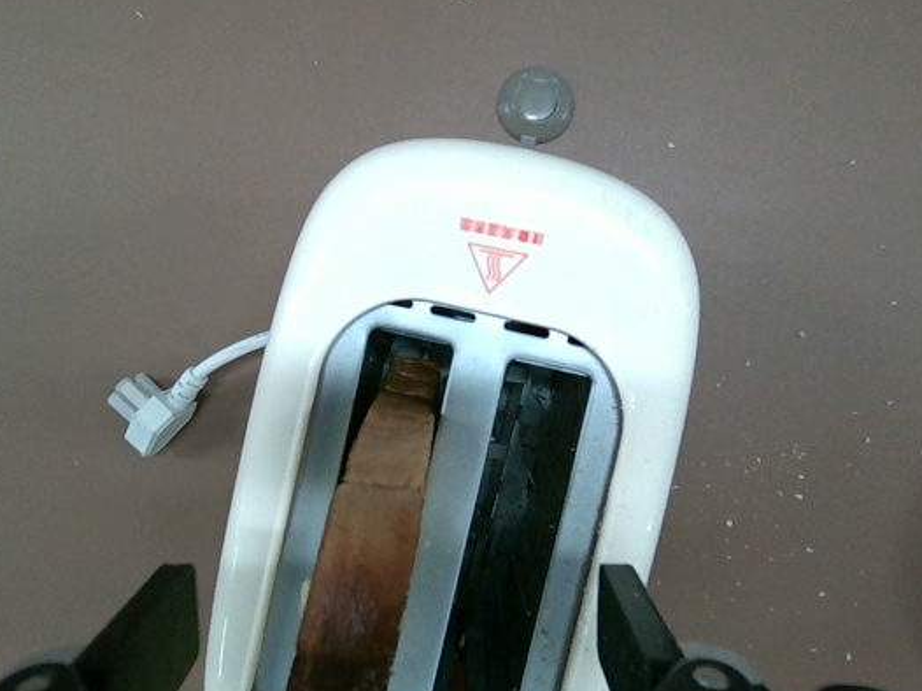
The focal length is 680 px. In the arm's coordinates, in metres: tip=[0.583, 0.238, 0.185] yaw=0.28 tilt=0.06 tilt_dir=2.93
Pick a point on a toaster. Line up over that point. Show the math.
Toaster: pixel (454, 472)
Spot straight below the gripper: (399, 578)
Error right in the picture: about 0.012 m
Error up in the picture: about 0.015 m
Picture right, in the arm's axes = (cos(yaw), sin(yaw)) = (cos(0.28), sin(0.28)) = (0.961, 0.276)
Picture up, in the arm's axes = (-sin(yaw), cos(yaw)) = (-0.276, 0.961)
Move = error right * picture right + error up * picture up = 0.012 * (0.961, 0.276) + 0.015 * (-0.276, 0.961) = (0.007, 0.018) m
Goal = tip + move = (0.583, 0.238) + (0.007, 0.018) = (0.590, 0.256) m
Distance to move = sqrt(0.007^2 + 0.018^2) = 0.019 m
Lined up already (within 0.02 m)? 0.019 < 0.02, so yes
